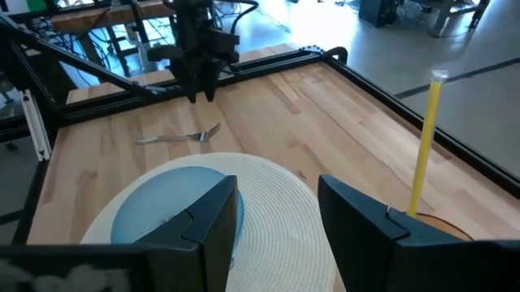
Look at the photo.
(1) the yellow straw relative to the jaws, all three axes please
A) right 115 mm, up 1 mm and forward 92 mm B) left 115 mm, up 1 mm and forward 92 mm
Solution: A)
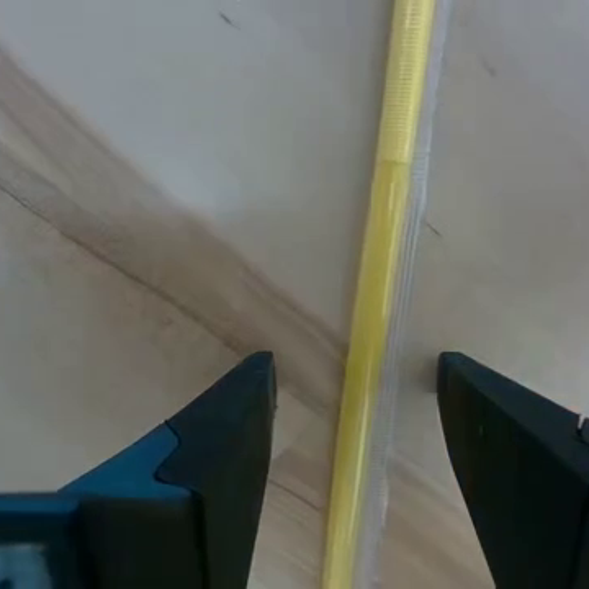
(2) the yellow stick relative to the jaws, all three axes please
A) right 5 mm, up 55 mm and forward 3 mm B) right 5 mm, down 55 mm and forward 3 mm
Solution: A)
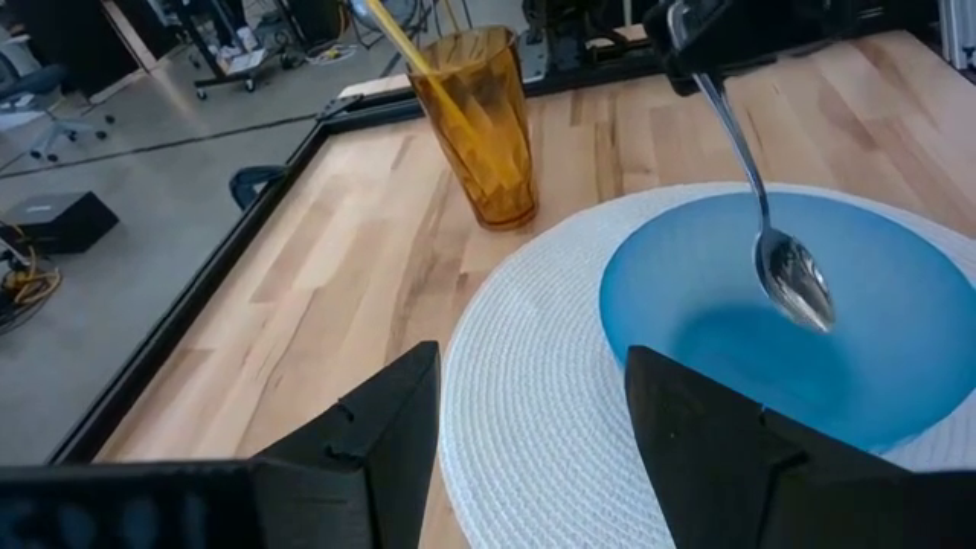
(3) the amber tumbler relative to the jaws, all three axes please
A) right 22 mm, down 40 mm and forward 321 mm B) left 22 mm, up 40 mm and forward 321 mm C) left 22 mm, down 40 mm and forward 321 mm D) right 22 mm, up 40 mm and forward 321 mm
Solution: B)
